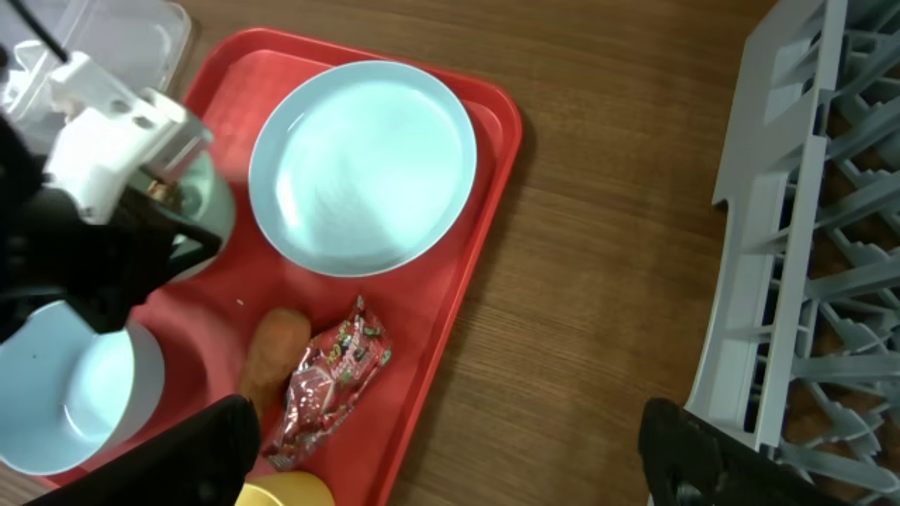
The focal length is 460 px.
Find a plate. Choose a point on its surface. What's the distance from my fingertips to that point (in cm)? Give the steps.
Where the fingertips would meet: at (444, 419), depth ≈ 9.5 cm
Plate: at (363, 163), depth ≈ 37.7 cm
Forward = object depth - fingertip depth = 37.7 - 9.5 = 28.2 cm
Right of the fingertips ≈ -6.8 cm
Down from the fingertips ≈ -10.8 cm
Distance = sqrt(forward^2 + right^2 + down^2) = sqrt(28.2^2 + (-6.8)^2 + (-10.8)^2) = 31.0 cm
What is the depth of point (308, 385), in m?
0.322
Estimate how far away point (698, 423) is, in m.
0.077
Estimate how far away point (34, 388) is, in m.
0.344
